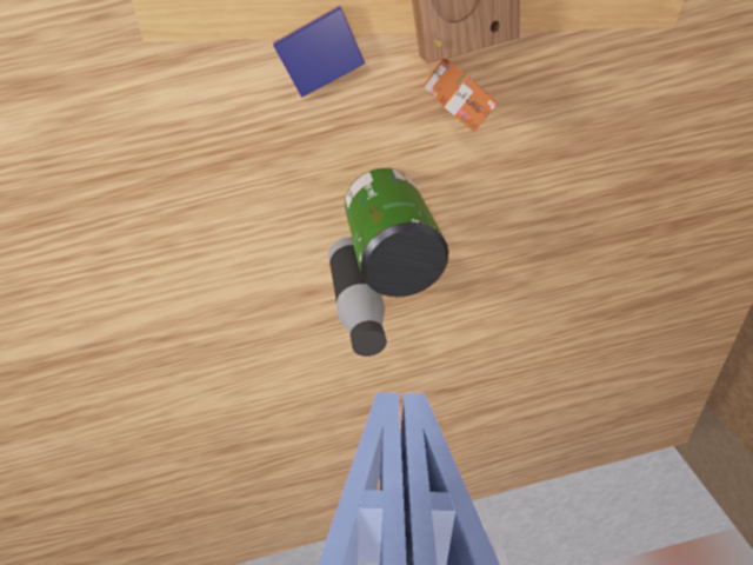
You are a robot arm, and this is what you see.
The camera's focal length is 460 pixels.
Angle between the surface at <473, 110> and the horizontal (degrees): 0°
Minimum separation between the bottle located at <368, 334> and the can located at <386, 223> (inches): 0.4 inches
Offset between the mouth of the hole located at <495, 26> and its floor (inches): 0.6 inches
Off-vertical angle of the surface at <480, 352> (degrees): 90°
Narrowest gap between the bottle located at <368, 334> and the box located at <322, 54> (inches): 5.8 inches
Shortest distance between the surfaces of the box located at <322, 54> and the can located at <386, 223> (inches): 3.4 inches
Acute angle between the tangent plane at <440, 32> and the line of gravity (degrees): 89°
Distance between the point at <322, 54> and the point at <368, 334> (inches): 8.8 inches
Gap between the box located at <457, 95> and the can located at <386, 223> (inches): 2.8 inches
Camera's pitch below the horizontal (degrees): 51°
